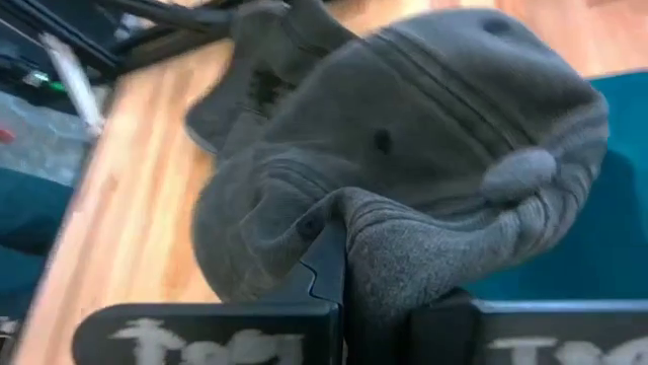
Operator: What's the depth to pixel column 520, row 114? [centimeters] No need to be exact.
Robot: about 14 cm
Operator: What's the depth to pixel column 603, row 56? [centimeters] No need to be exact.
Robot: about 23 cm
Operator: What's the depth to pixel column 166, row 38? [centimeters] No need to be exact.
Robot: about 51 cm
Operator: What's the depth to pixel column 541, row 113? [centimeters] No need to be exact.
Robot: about 14 cm
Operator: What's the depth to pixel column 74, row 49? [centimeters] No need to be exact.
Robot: about 49 cm
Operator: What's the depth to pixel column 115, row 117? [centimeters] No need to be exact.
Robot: about 52 cm
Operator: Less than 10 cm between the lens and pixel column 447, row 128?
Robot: no
